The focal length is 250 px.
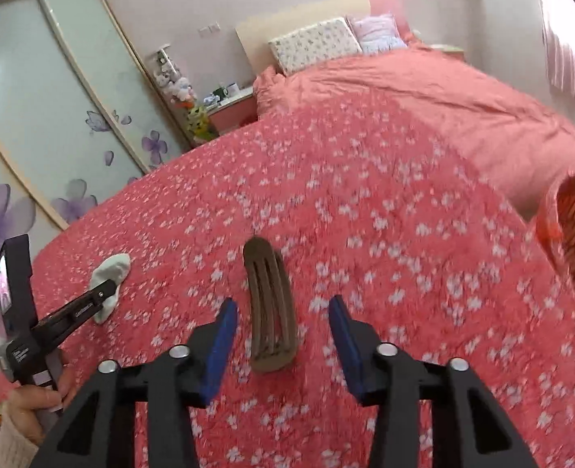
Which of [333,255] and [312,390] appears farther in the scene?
[333,255]

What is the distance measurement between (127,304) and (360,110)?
0.40 metres

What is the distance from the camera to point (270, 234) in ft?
0.73

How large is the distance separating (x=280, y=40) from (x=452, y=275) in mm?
2078

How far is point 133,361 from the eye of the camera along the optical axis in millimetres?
177

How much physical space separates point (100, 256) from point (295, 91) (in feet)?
4.38

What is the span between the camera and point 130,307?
0.22 metres

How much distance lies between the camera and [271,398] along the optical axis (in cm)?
13.1

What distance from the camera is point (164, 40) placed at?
149.4 centimetres

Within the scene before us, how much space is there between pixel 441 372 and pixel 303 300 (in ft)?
0.37

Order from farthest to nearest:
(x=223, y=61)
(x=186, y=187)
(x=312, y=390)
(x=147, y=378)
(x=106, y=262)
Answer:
(x=223, y=61)
(x=186, y=187)
(x=106, y=262)
(x=312, y=390)
(x=147, y=378)

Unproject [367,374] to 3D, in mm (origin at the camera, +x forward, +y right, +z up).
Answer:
(68, 26, -44)

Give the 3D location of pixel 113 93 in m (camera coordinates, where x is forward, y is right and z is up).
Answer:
(1.231, -1.206, 0.985)

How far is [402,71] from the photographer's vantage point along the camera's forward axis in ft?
3.71

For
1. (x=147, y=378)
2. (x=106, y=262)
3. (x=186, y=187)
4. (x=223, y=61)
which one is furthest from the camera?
(x=223, y=61)

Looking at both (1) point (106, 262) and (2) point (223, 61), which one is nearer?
(1) point (106, 262)

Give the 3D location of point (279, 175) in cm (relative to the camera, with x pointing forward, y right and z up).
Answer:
(28.0, -0.8, 6.6)

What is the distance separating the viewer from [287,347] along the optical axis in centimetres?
14.1

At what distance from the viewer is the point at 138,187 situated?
0.44 m

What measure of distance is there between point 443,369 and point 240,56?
235.4cm

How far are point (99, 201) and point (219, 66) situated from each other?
1.53 meters

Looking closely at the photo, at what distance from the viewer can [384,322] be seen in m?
0.14

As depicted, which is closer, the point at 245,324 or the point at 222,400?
the point at 222,400
